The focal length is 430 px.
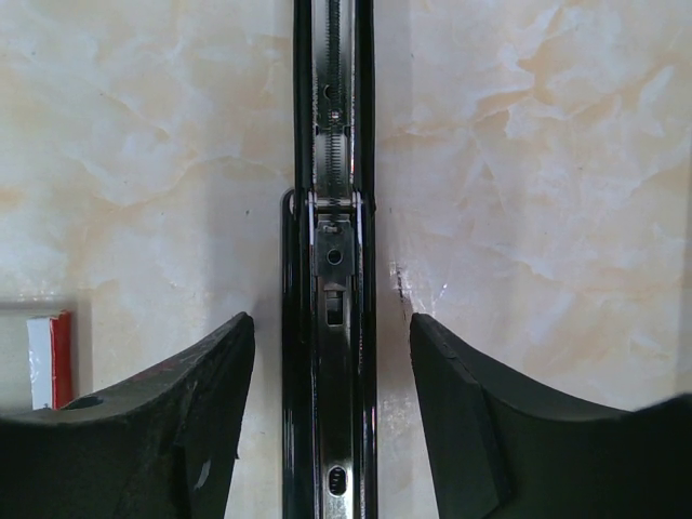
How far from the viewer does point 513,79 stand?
15.3 cm

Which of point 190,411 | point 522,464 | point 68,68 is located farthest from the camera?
point 68,68

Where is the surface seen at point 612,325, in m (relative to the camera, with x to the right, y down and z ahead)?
(0.107, 0.025, 0.168)

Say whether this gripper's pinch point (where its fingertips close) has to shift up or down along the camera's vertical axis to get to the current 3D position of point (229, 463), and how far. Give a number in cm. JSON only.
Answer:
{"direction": "down", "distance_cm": 3.3}

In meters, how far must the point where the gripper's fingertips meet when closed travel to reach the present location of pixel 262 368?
0.033

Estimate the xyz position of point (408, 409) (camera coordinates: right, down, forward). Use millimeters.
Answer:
(24, 56, 163)

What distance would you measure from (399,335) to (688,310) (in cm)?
12.0

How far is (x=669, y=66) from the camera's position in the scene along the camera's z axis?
158 millimetres

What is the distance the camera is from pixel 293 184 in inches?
5.85

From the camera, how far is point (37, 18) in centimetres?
13.4

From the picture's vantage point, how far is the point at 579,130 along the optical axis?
0.157 m

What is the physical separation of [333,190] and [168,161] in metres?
0.061

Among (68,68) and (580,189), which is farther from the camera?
(580,189)

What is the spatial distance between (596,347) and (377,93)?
0.428ft

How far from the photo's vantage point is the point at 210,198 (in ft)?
0.479

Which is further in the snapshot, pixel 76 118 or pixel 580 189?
pixel 580 189

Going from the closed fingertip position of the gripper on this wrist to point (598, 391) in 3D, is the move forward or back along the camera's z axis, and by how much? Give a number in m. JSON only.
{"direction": "forward", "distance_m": 0.021}

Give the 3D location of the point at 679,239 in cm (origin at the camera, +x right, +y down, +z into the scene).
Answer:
(13.3, -0.9, 16.7)

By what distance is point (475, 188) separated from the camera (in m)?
0.156

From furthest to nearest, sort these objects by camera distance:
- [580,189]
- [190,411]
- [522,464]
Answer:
[580,189]
[190,411]
[522,464]

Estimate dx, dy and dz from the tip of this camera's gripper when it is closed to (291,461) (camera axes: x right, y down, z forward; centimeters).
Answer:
(-1.7, 5.4, 0.8)

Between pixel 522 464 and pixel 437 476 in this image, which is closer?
pixel 522 464

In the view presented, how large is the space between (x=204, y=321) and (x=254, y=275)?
0.024 meters

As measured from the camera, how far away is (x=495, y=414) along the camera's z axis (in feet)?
0.231

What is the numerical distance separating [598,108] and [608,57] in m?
0.019

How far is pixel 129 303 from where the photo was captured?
14.7 cm

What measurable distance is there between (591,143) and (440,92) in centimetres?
6.2
